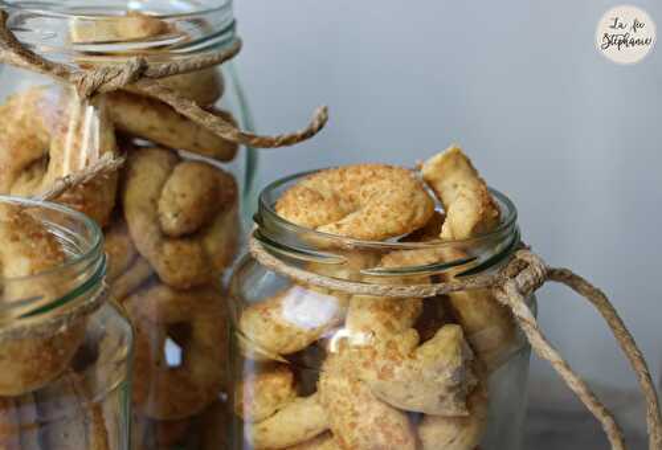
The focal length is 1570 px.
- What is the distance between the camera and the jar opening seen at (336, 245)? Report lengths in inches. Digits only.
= 17.2
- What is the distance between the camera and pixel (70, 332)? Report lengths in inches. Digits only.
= 16.3
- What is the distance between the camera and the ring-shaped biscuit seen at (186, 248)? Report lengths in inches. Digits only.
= 19.6
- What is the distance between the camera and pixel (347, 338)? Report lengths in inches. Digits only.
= 17.3
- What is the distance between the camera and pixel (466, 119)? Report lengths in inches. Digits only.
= 24.0
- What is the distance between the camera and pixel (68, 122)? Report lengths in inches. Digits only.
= 18.9
